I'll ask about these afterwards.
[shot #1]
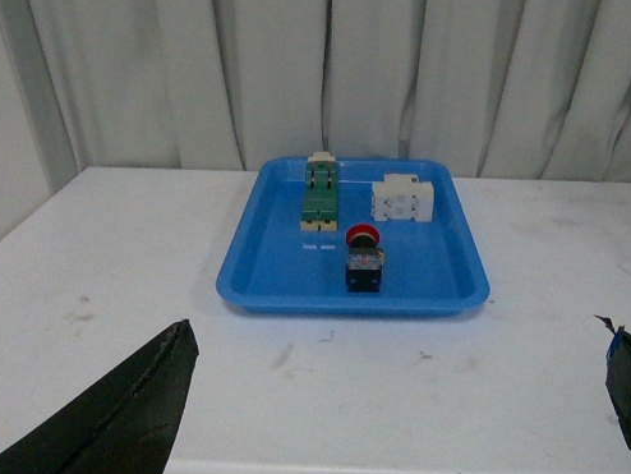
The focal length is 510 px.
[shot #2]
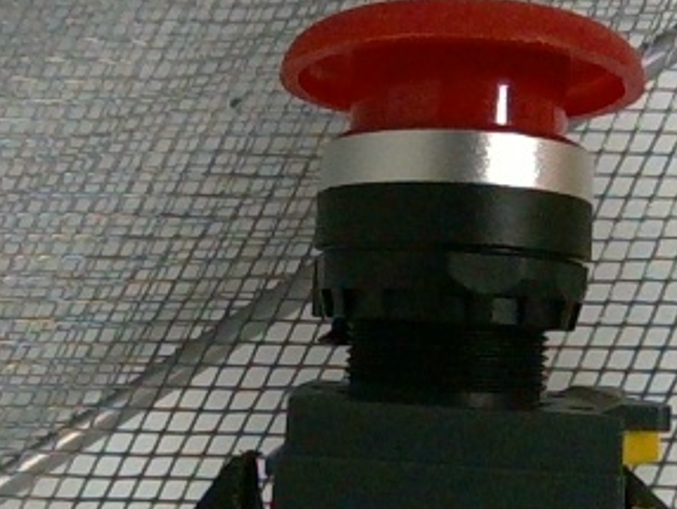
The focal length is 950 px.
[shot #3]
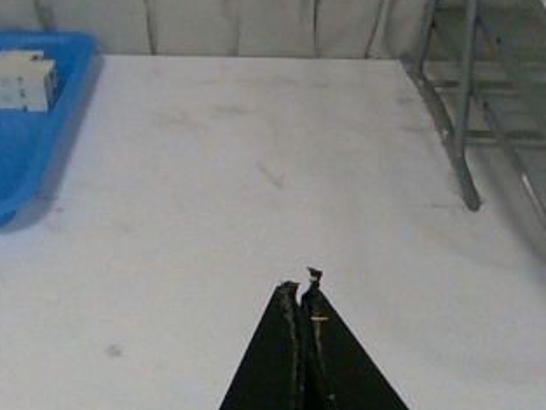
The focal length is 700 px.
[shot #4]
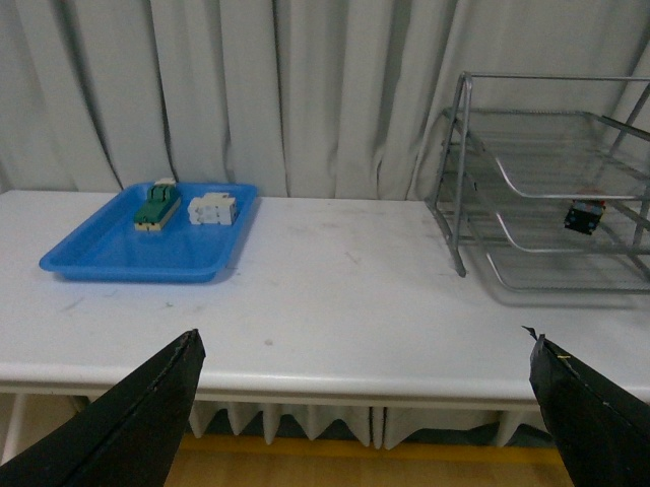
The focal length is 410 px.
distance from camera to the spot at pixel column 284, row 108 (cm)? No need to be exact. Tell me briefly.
I'd estimate 70 cm.

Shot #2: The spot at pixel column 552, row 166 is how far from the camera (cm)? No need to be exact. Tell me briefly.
Around 9 cm.

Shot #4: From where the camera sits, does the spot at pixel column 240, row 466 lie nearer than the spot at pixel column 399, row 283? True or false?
False.

